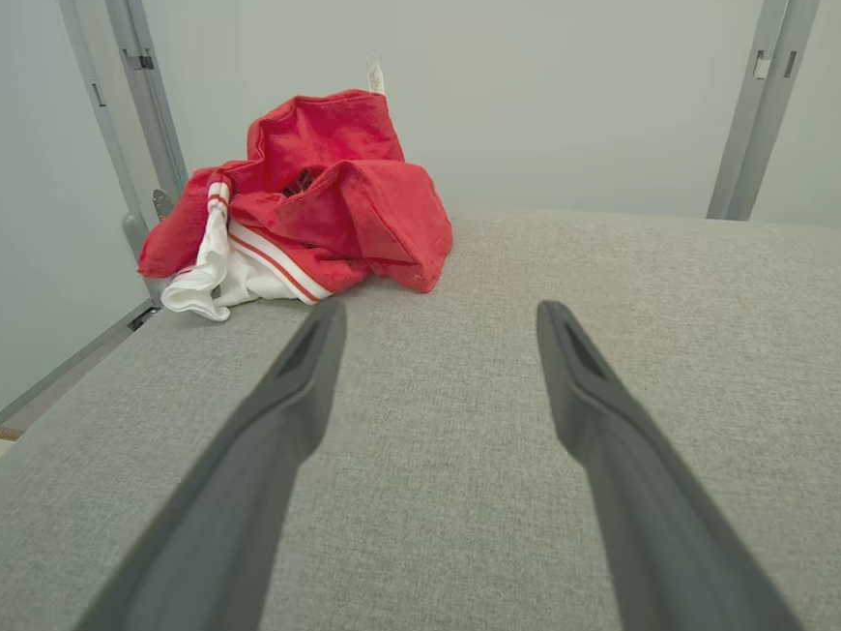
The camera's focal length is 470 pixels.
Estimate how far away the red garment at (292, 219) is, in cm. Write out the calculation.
Real size ≈ 13.7 cm
Opposite edges: (283, 105), (299, 291)
Size in pixels = sqrt((299 - 283)^2 + (291 - 105)^2) = 187 px
Depth = focal length * real size / size in pixels = 470 * 13.7 / 187 = 34.4 cm
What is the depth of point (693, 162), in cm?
68.7
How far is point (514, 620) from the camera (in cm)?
17.3
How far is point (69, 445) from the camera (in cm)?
24.6
